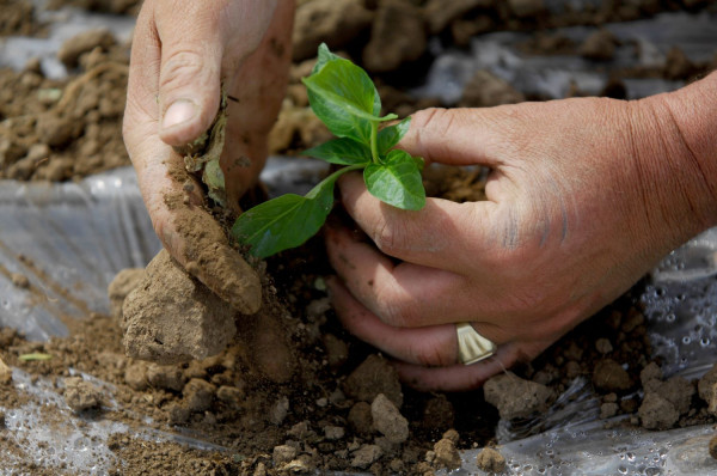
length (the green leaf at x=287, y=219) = 6 centimeters
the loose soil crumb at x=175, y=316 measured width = 5 centimeters
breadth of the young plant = 8 centimeters
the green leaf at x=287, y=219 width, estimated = 2 centimeters
